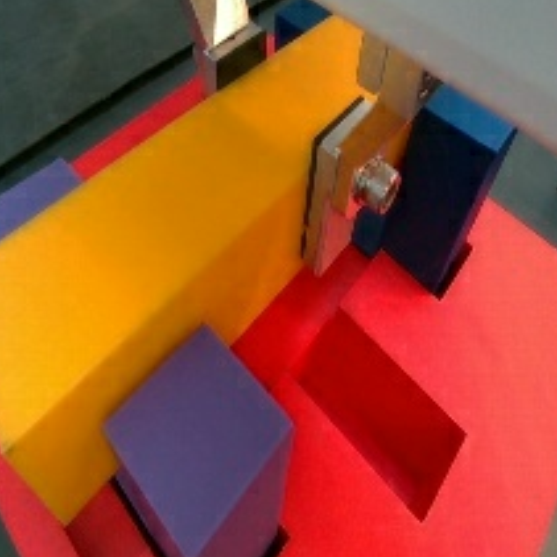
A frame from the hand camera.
Measured from the camera, is point x=104, y=463 farther than the red board located at x=502, y=368? Not visible? Then just say 'unknown'. Answer: No.
What depth would a depth sensor at the camera report for point x=370, y=550? I need it in centimetres. Number only. Answer: 13.6
